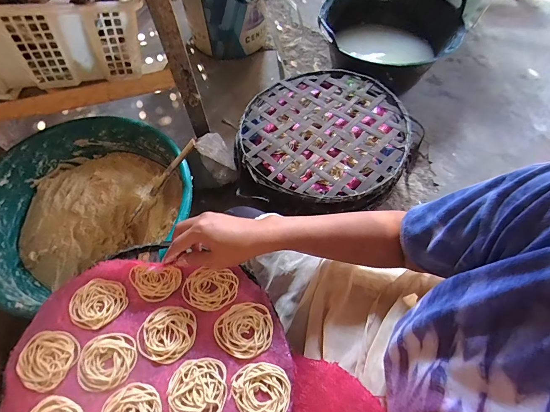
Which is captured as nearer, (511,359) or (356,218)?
(511,359)

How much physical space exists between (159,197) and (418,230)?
531 millimetres

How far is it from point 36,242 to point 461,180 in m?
1.07

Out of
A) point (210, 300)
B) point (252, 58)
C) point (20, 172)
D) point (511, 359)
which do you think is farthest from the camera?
point (252, 58)

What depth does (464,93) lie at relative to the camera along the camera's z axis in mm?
1005

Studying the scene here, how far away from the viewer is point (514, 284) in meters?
0.23

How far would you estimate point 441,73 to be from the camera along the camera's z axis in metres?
1.03

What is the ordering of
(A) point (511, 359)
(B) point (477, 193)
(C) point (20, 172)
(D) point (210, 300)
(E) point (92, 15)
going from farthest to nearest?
1. (C) point (20, 172)
2. (E) point (92, 15)
3. (D) point (210, 300)
4. (B) point (477, 193)
5. (A) point (511, 359)

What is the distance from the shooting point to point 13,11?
46.7 cm

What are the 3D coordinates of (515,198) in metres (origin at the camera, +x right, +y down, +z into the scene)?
(0.204, -0.006, 0.261)

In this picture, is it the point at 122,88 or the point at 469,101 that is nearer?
the point at 122,88

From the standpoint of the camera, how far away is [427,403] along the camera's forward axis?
290 mm

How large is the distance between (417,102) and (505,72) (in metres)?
0.34

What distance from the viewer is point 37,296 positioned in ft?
2.08

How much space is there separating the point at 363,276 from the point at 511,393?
270 millimetres

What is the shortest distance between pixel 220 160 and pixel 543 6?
1440 millimetres

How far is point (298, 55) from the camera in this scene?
1.18 m

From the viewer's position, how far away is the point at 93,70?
618 millimetres

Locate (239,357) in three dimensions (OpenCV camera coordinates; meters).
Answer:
(-0.047, 0.198, 0.406)

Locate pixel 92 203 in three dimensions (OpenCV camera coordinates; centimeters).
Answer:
(-40.8, -0.6, 69.3)

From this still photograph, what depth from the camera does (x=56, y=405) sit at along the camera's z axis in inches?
15.02

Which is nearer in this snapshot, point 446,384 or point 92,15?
point 446,384

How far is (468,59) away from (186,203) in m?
1.08
